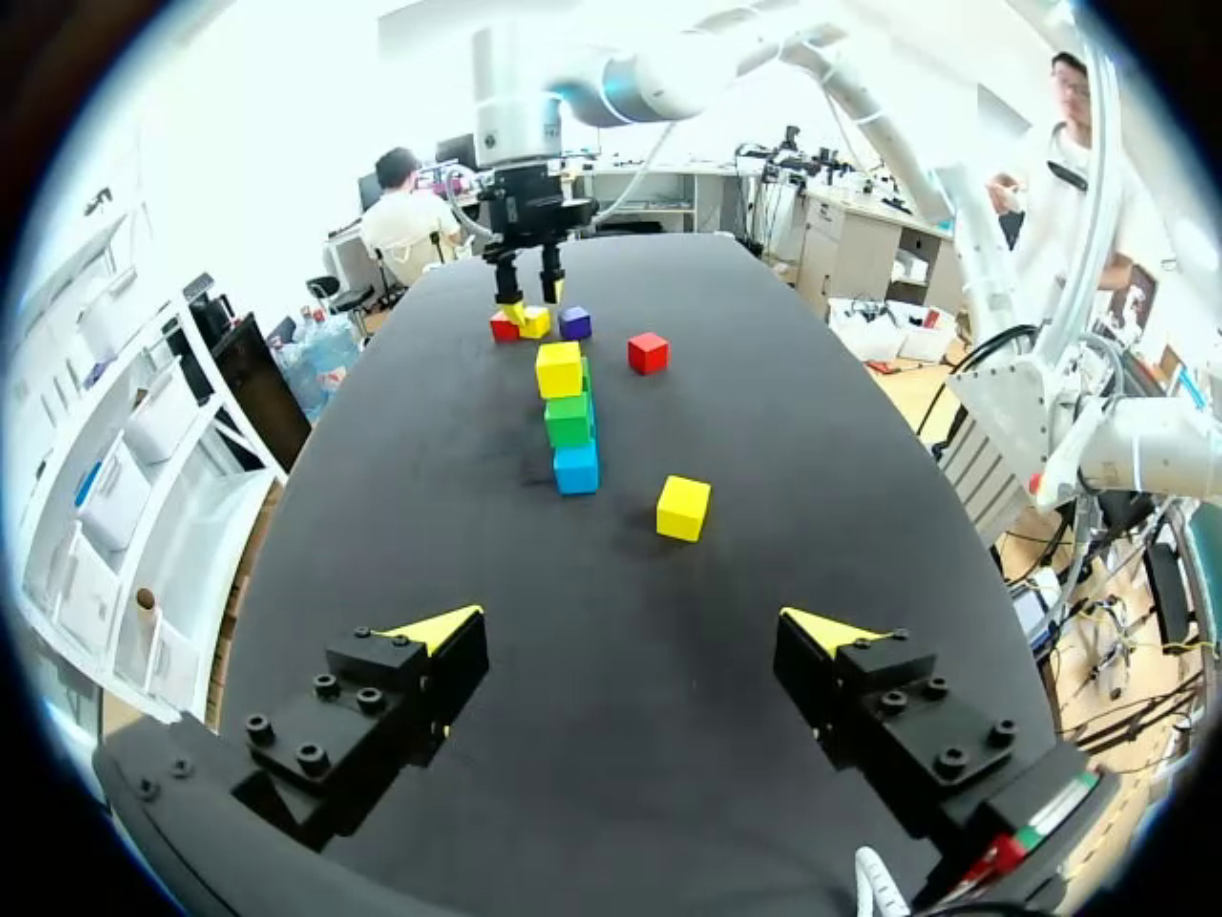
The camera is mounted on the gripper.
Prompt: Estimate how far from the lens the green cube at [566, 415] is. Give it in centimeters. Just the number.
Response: 28.7

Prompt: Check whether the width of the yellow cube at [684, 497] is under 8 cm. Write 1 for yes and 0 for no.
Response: 1

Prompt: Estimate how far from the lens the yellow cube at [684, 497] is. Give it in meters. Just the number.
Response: 0.276

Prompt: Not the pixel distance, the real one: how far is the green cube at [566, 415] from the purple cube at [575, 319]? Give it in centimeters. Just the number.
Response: 21.4

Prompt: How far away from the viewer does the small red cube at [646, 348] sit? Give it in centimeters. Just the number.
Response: 40.2

